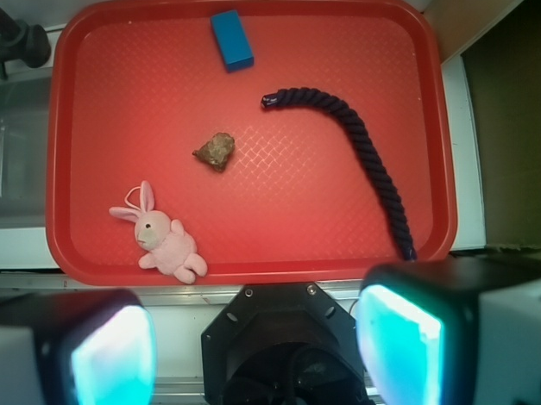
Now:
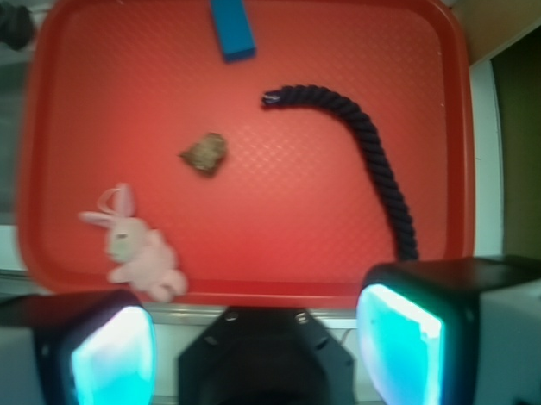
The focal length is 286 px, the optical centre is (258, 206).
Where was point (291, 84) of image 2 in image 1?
[286, 88]
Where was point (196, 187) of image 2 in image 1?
[208, 182]
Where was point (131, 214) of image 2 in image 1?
[152, 208]
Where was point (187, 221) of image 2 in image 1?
[202, 212]
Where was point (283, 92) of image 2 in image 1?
[279, 95]
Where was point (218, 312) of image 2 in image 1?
[236, 290]
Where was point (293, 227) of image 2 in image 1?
[297, 212]
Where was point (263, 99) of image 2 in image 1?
[262, 101]
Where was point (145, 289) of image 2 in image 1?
[170, 273]
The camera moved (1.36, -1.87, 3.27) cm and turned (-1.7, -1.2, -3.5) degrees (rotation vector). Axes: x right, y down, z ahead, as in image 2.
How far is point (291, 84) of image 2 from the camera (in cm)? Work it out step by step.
Same point in image 1: (286, 88)
Lens distortion: small
Corrected for the turn = (286, 88) rotated by (1.7, 1.2, 3.5) degrees = (300, 80)
Disparity in x = 300 - 291 = 9 px, too small to triangulate
Estimated depth ≈ 25.8 cm
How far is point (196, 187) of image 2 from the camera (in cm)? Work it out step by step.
Same point in image 1: (208, 182)
Lens distortion: small
Corrected for the turn = (208, 182) rotated by (1.7, 1.2, 3.5) degrees = (216, 171)
Disparity in x = 216 - 196 = 20 px
Pixels from centre = 216 - 258 = -42 px
Depth = (focal length × move right - pixels from centre × move ahead) / disparity = (286 × 1.36 - (-42) × 3.27) / 20 = (388.96 - (-137.34)) / 20 = 526.3 / 20 = 26.3 cm
